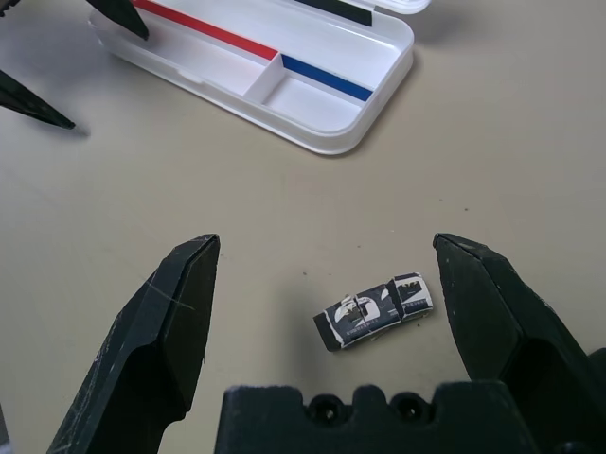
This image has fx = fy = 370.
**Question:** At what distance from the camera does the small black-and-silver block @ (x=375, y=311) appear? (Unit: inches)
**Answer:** 5.6 inches

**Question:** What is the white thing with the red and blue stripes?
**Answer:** An open plastic case with compartments

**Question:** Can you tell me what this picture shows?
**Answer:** Dark gripper jaws are open around a small black-and-silver block on a beige surface, with an open white compartment case and the dark tips of another tool farther back.

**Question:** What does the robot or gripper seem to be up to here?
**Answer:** Apparently picking up a small block

